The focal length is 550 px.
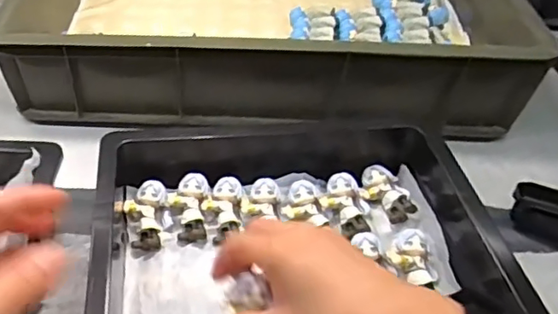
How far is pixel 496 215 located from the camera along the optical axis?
0.601 metres

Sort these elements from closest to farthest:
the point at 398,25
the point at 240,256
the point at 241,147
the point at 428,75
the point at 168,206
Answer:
the point at 240,256 → the point at 168,206 → the point at 241,147 → the point at 428,75 → the point at 398,25

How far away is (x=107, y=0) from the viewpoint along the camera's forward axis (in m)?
0.799

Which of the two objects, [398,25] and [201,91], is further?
[398,25]

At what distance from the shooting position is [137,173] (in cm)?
52.8

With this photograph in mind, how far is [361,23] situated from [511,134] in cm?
24.4

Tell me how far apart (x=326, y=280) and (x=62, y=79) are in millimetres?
404

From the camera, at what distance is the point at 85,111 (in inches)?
24.57

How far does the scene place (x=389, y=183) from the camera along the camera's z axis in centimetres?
55.1

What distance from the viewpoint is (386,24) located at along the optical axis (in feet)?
2.559

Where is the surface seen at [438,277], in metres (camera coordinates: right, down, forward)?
(0.132, 0.103, 0.496)

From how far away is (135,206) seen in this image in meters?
0.490

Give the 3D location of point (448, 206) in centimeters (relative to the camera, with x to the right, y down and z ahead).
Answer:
(15.0, 4.4, 53.0)

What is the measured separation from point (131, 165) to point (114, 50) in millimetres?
136

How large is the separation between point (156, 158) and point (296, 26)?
339 mm

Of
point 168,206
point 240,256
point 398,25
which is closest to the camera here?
point 240,256

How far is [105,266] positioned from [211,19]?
0.486 m

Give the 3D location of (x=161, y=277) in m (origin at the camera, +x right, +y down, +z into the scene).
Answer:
(-0.099, 0.102, 0.455)

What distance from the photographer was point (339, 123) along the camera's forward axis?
0.668 meters

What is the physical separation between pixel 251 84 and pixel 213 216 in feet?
0.656

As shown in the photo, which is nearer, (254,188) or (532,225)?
(254,188)

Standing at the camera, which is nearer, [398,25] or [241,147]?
[241,147]

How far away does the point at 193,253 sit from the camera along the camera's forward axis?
48.6cm
